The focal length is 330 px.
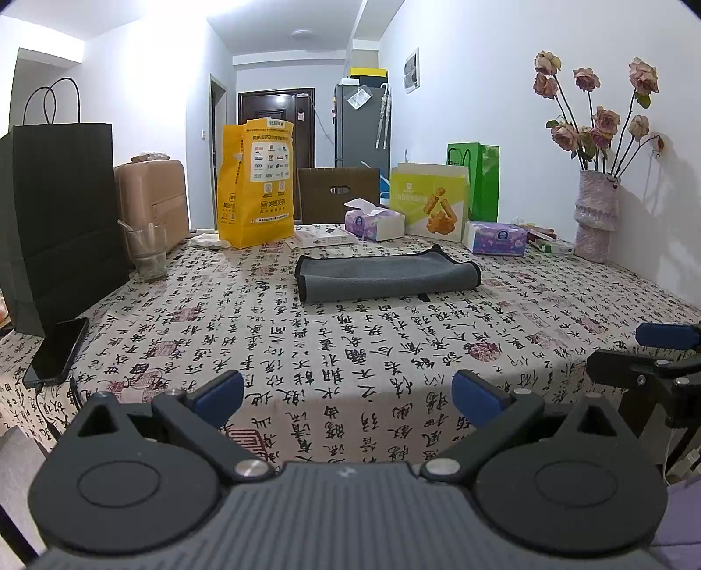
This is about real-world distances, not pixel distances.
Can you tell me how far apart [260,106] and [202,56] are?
1.921 meters

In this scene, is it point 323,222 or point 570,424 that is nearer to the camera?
point 570,424

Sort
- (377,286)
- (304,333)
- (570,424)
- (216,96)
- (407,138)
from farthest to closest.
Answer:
(216,96) → (407,138) → (377,286) → (304,333) → (570,424)

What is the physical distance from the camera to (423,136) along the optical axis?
226.6cm

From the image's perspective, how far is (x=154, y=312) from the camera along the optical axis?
0.436 metres

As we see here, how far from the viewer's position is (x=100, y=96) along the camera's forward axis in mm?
2026

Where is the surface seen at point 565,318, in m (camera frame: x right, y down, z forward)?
(0.329, 0.039, 0.418)

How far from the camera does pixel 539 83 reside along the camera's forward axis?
23.87 inches

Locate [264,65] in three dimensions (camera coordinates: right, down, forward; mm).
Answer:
(-1313, -3535, 4097)

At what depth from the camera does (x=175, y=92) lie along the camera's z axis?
2.328 meters

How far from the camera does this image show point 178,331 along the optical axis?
390mm

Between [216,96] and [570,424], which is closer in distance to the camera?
[570,424]

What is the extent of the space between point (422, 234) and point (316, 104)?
463.0 cm

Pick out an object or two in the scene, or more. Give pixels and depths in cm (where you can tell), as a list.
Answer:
- snack box (432, 202): 82.0 cm
- phone (57, 353)
- black paper bag (57, 219)
- calligraphy-print tablecloth (350, 364): 33.3 cm
- green bag (479, 182): 81.9 cm
- grey towel (388, 276): 53.6 cm

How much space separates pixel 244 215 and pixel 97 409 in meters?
0.719

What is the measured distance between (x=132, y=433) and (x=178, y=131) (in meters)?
3.240

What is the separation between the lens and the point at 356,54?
3.354m

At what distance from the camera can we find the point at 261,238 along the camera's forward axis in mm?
787
